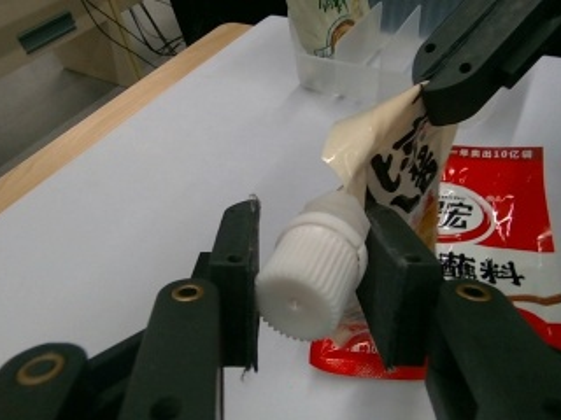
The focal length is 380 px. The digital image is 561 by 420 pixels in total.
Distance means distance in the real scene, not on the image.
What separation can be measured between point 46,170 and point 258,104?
26.2 centimetres

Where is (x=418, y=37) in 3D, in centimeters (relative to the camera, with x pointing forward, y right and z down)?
(48.1, 17.2, -21.7)

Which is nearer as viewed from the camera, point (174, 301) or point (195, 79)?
point (174, 301)

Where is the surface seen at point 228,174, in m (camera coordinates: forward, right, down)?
(0.376, -0.051, -0.036)

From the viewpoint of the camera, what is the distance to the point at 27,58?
1250 millimetres

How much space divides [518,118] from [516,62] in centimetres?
33.9

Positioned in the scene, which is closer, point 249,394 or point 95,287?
point 249,394

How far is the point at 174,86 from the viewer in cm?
49.7

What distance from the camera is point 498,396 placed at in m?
0.048

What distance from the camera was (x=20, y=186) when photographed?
1.381ft

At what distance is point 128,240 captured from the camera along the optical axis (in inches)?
13.04

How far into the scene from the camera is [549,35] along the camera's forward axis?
10.6cm

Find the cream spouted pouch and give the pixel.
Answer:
(397, 165)

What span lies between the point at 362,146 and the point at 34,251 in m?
0.338

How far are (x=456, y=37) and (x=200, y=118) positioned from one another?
0.369 metres

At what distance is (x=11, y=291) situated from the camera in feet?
1.005

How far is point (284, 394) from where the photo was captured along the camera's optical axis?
23.8 cm

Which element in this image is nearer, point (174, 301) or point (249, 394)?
point (174, 301)
